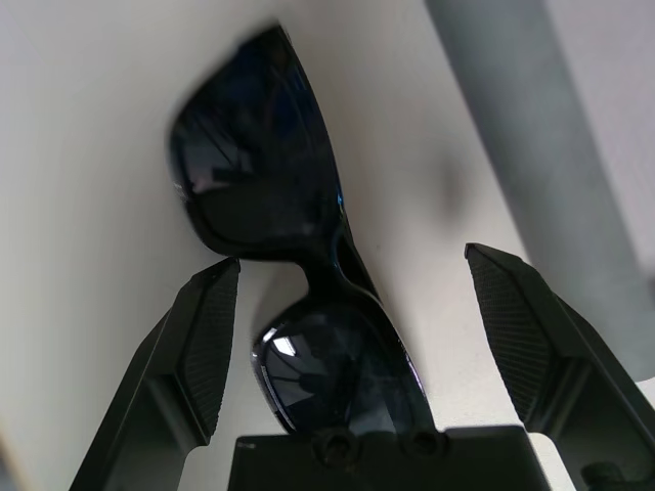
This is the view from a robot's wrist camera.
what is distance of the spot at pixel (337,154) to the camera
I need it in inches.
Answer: ~5.7 inches
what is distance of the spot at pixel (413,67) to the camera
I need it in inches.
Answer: ~5.6 inches
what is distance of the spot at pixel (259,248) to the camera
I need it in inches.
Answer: ~5.1 inches
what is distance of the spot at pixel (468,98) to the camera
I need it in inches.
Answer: ~5.6 inches
